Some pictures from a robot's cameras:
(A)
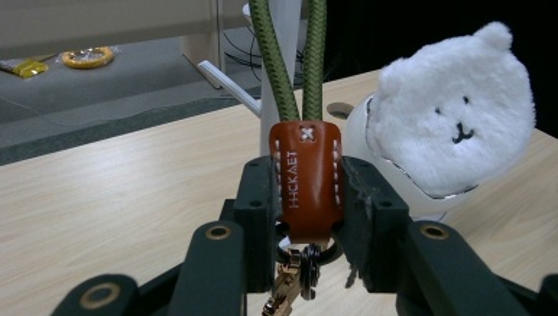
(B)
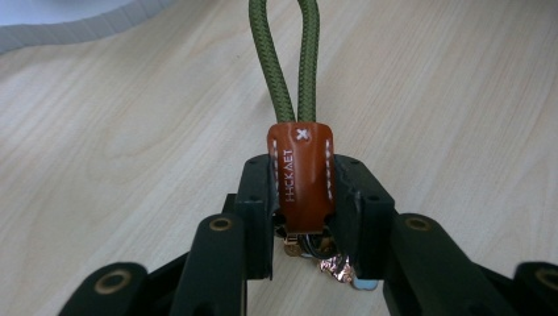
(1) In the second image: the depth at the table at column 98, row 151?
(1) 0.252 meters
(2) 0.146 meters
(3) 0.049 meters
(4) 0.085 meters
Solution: 2
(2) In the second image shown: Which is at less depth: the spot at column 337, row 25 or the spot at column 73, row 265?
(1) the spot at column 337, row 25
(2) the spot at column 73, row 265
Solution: 2
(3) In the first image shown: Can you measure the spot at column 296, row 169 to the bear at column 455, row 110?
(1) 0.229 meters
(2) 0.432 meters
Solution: 1
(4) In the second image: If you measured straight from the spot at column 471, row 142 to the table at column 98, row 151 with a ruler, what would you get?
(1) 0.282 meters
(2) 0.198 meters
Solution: 2
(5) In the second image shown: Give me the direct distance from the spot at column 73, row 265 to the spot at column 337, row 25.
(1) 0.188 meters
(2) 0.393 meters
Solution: 1
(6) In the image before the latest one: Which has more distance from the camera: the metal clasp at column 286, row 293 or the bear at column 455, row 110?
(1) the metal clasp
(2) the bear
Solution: 2
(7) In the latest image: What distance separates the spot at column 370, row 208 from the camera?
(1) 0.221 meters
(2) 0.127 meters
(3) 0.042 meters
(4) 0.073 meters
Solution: 4
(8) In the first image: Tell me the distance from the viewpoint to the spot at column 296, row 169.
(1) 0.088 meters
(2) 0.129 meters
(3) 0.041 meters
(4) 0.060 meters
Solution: 1
